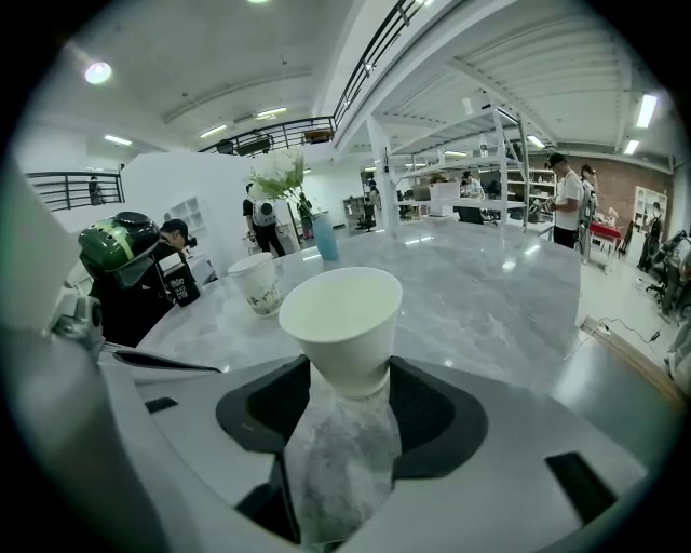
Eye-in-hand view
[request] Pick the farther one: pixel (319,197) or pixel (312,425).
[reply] pixel (319,197)
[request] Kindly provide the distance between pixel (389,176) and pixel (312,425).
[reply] 125.3 inches
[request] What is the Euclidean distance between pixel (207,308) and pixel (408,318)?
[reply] 17.7 inches
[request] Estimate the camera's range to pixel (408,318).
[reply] 7.5 inches
